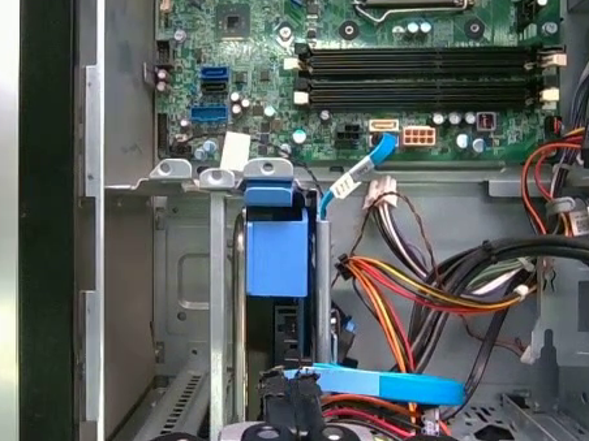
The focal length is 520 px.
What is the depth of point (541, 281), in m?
0.268
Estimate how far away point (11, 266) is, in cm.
35.5
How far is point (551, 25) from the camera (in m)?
0.308
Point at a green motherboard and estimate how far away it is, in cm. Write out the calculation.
Position in the image: (314, 34)
Endpoints: (157, 24), (558, 24)
Size in the image = 558 - 157 = 401 px
Actual size ≈ 24.7 cm
Depth = focal length × actual size / size in the image = 520 × 24.7 / 401 = 32.0 cm
